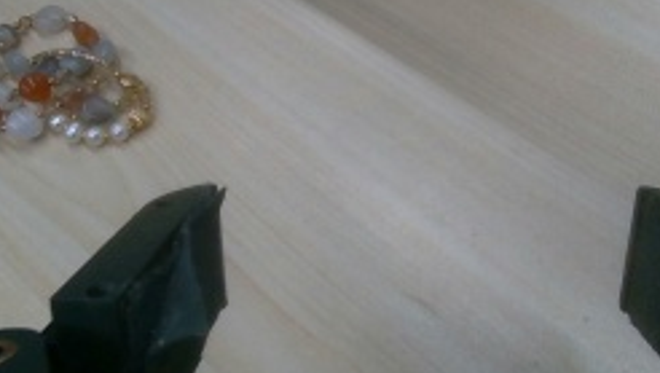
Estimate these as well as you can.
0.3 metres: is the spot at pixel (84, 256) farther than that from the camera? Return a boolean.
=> false
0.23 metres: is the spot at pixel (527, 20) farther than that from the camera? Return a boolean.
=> false
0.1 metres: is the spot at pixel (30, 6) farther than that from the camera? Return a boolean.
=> true
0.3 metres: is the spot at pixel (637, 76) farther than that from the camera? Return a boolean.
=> false
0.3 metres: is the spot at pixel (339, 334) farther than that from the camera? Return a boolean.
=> false
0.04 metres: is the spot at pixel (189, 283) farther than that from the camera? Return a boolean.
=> true
